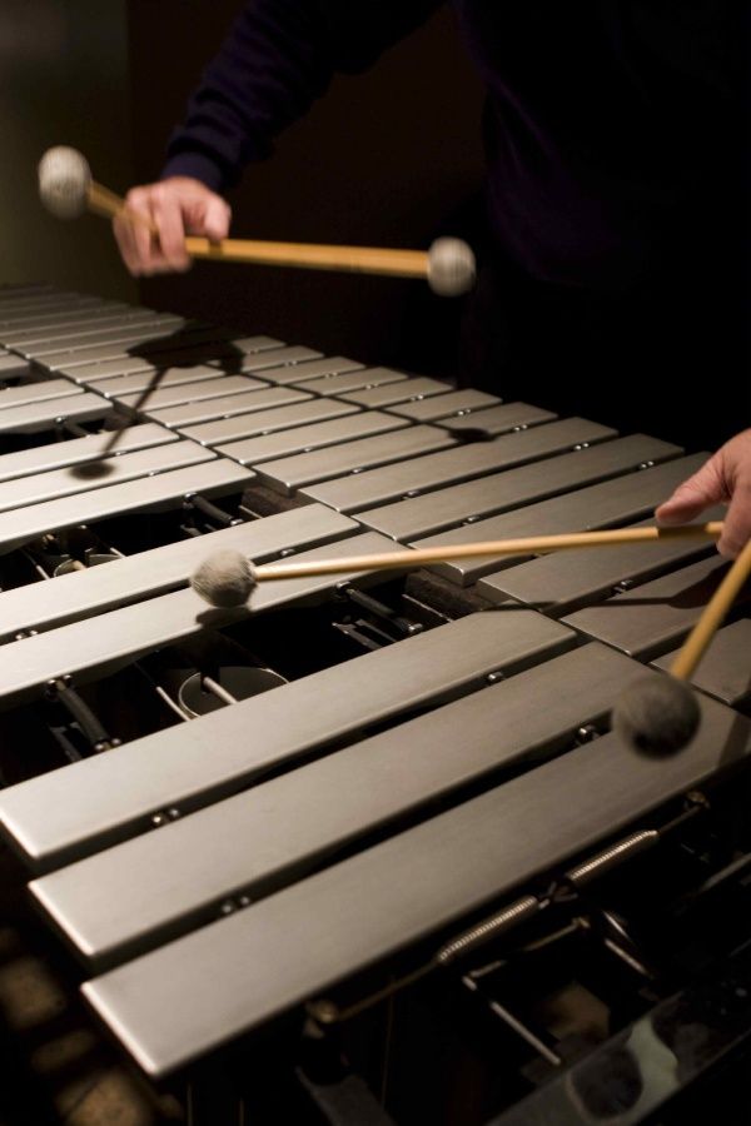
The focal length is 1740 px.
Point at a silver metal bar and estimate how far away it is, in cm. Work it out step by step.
Position in the image: (322, 808)
Opposite edges: (56, 923), (627, 663)
Apparent span = sqrt((627 - 56)**2 + (923 - 663)**2) = 627 px
Physical span ~ 27.2 cm
Depth = focal length * physical span / apparent span = 1740 * 27.2 / 627 = 75.5 cm
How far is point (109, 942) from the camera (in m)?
0.700
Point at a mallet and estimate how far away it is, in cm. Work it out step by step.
Position in the image: (243, 574)
Opposite edges: (190, 582), (720, 526)
Apparent span = sqrt((720 - 190)**2 + (582 - 526)**2) = 533 px
Physical span ~ 27.2 cm
Depth = focal length * physical span / apparent span = 1740 * 27.2 / 533 = 88.8 cm
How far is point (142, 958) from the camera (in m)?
0.699
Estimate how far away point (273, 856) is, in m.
0.734
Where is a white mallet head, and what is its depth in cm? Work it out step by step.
Position in the image: (657, 716)
Opposite edges: (612, 721), (700, 710)
Apparent span = sqrt((700 - 612)**2 + (721 - 710)**2) = 89 px
Physical span ~ 3.6 cm
Depth = focal length * physical span / apparent span = 1740 * 3.6 / 89 = 70.4 cm
